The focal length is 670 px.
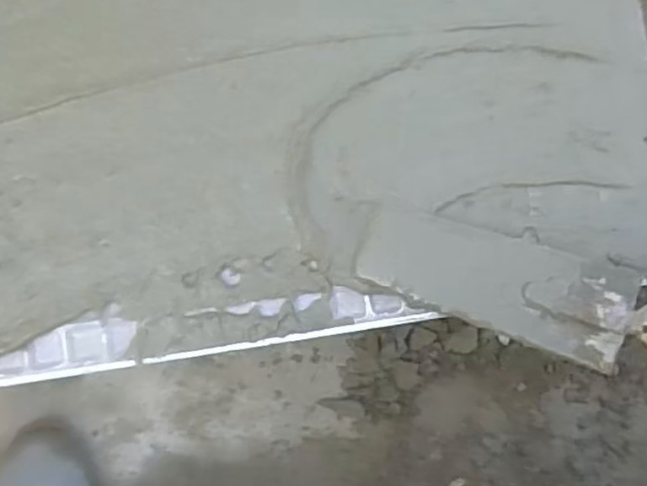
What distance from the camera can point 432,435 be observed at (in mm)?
582

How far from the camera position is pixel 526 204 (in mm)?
491

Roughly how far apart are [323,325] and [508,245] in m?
0.133

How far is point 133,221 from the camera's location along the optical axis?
0.438 meters

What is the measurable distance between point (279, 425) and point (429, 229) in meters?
0.225

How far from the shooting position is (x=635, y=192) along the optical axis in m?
0.501

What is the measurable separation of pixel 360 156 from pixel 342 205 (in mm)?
36

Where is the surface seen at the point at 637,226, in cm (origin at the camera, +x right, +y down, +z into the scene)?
(21.8, -0.9, 49.8)

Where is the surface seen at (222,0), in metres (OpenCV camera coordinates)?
(-0.071, -0.163, 0.472)

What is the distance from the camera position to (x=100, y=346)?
16.90 inches

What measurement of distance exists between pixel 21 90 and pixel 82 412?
0.264 m

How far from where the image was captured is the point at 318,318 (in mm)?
454

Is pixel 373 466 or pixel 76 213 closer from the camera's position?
pixel 76 213

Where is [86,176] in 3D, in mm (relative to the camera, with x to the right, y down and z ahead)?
(-159, -44, 443)

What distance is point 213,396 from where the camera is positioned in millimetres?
562

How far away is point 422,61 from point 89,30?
0.754 ft

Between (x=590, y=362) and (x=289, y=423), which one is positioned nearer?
(x=590, y=362)

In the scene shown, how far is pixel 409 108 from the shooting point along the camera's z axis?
0.482 m

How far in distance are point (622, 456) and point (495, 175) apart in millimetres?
307

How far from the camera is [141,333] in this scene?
1.423ft

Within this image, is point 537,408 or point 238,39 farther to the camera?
point 537,408
